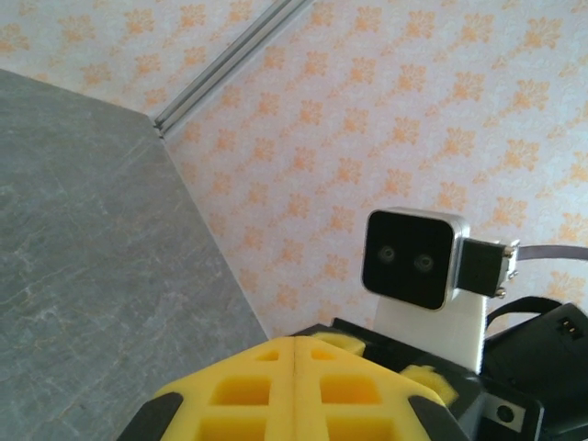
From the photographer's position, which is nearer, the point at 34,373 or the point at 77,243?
the point at 34,373

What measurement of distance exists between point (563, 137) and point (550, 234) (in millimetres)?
154

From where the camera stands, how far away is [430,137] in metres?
0.633

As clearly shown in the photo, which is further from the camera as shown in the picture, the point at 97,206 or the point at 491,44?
the point at 491,44

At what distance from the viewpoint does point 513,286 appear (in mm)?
601

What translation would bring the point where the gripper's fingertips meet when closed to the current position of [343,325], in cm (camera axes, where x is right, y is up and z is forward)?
(2.5, -1.7, 8.6)

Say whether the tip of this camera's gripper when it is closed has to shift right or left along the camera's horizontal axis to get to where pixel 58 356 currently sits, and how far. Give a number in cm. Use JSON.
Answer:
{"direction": "left", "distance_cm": 23.5}

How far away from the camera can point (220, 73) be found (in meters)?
0.766

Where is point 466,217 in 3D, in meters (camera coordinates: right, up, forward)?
(0.302, 0.007, 0.615)

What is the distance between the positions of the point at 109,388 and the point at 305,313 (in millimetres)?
413

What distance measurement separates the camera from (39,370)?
1.122ft

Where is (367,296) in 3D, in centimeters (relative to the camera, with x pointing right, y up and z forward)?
(14.6, -14.1, 68.1)

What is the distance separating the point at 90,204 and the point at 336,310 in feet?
1.533

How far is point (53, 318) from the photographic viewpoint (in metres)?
0.379

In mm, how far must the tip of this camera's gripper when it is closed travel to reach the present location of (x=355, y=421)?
36

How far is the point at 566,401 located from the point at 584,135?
535mm

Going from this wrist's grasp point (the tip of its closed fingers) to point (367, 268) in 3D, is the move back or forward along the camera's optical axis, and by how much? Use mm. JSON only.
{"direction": "forward", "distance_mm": 83}

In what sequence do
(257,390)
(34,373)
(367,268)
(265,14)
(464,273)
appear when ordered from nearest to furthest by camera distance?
(257,390)
(464,273)
(367,268)
(34,373)
(265,14)

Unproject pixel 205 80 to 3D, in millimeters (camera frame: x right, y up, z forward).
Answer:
(-182, 304, 777)

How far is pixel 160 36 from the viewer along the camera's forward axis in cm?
63.8

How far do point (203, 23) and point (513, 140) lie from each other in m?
0.580

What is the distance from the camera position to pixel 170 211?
25.52 inches

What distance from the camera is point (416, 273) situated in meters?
0.161

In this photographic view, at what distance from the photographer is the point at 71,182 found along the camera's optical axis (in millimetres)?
501

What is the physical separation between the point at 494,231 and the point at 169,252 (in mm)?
539

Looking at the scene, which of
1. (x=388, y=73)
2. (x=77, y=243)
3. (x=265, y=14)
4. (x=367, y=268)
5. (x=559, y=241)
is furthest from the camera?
(x=265, y=14)
